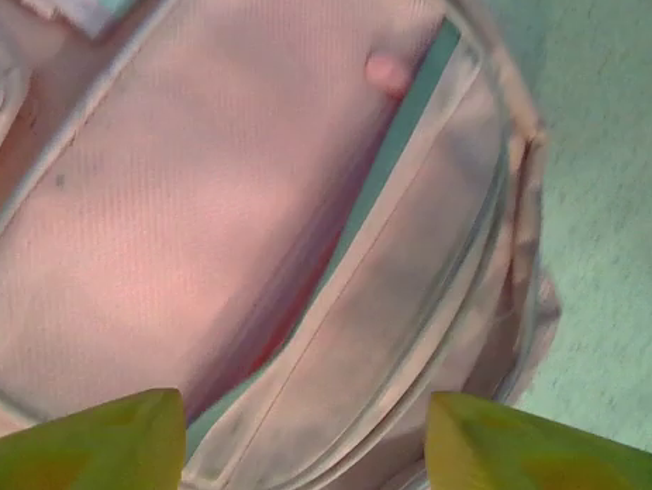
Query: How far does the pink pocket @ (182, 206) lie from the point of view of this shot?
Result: Approximately 7 inches
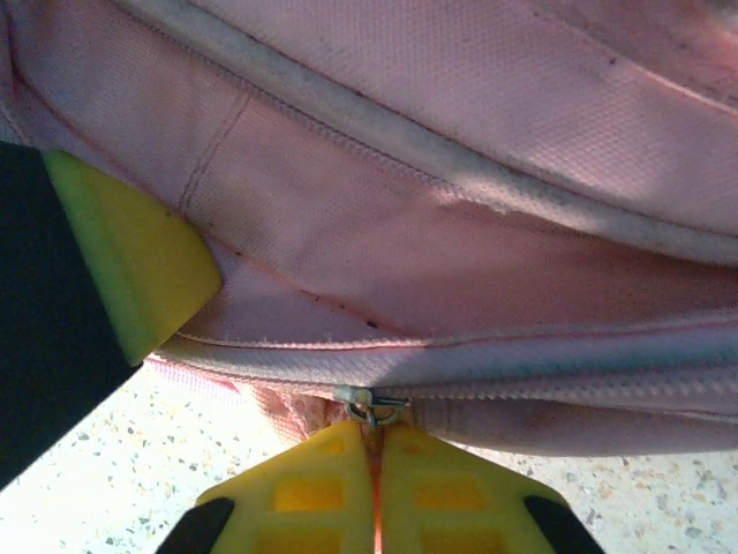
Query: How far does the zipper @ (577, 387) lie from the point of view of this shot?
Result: Approximately 3 inches
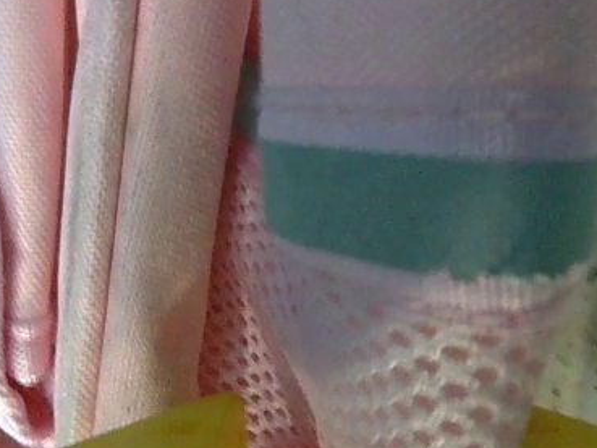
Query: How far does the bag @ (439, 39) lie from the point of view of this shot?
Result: Approximately 2 inches
